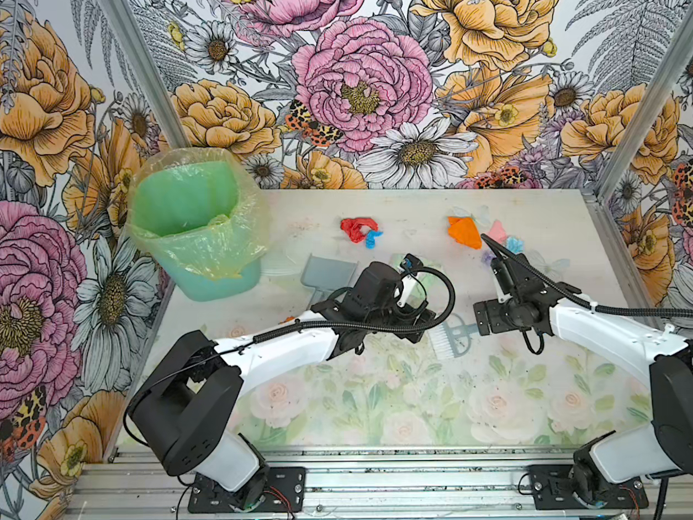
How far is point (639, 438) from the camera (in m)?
0.553
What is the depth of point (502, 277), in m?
0.751
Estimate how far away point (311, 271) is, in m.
1.067
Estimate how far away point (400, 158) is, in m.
1.177
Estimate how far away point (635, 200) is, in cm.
113.7
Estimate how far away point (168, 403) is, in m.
0.456
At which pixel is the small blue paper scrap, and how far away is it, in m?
(369, 241), 1.109 m
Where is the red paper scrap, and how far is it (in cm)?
(352, 226), 109.6 cm
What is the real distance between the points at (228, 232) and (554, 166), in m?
0.911
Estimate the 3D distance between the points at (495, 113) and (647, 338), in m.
0.712
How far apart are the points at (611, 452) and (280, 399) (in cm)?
59.9
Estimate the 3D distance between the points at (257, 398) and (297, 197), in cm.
58.8
